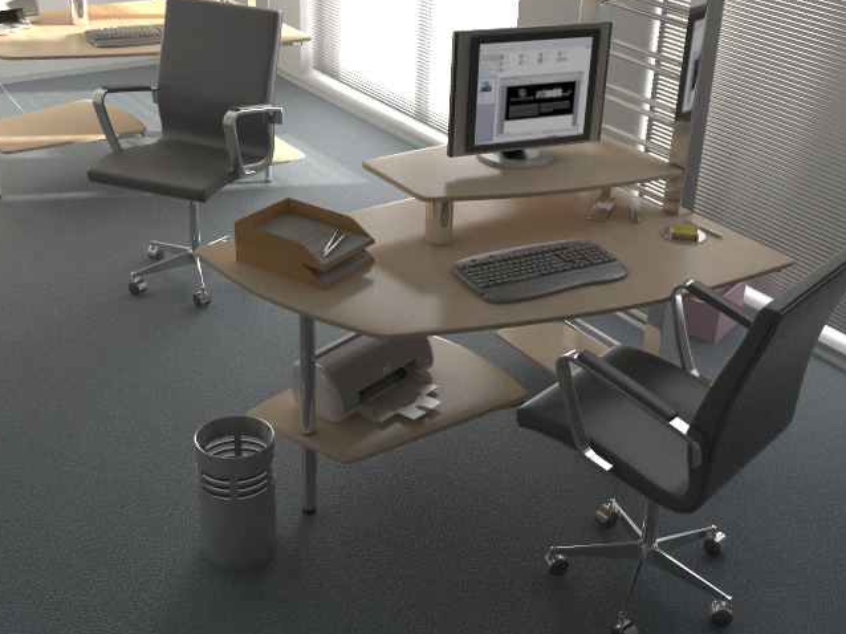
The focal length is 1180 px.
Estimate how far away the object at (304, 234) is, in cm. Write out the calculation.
Opposite edges: (242, 218), (361, 249)
Physical size ≈ 34.0 cm
Size in the image = √((361 − 242)² + (249 − 218)²) = 123 px
Depth = focal length × physical size ÷ size in the image = 1180 × 34.0 ÷ 123 = 326.2 cm
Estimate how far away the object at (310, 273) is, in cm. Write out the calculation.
Opposite edges: (236, 257), (373, 261)
Physical size ≈ 38.0 cm
Size in the image = √((373 − 236)² + (261 − 257)²) = 137 px
Depth = focal length × physical size ÷ size in the image = 1180 × 38.0 ÷ 137 = 327.3 cm
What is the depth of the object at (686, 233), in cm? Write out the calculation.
Opposite edges: (662, 231), (705, 234)
Physical size ≈ 13.2 cm
Size in the image = √((705 − 662)² + (234 − 231)²) = 43 px
Depth = focal length × physical size ÷ size in the image = 1180 × 13.2 ÷ 43 = 362.2 cm
